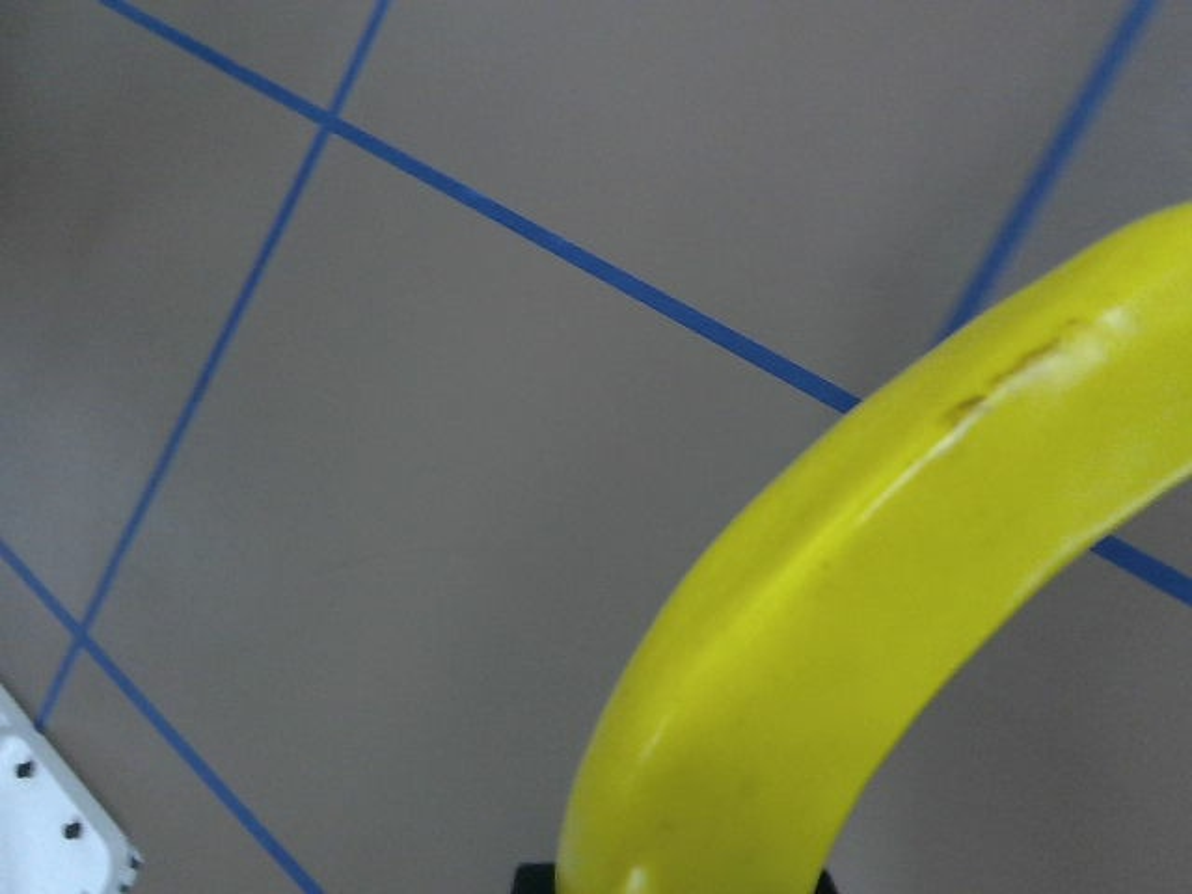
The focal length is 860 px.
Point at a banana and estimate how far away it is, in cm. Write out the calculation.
Pixel: (870, 568)
Edge pixels: (788, 470), (980, 645)
Apparent size = sqrt((980 - 788)**2 + (645 - 470)**2) = 260 px
Physical size ~ 3.2 cm
Depth = focal length * physical size / apparent size = 860 * 3.2 / 260 = 10.6 cm
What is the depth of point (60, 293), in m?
0.654
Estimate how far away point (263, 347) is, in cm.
56.1
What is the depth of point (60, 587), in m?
0.624
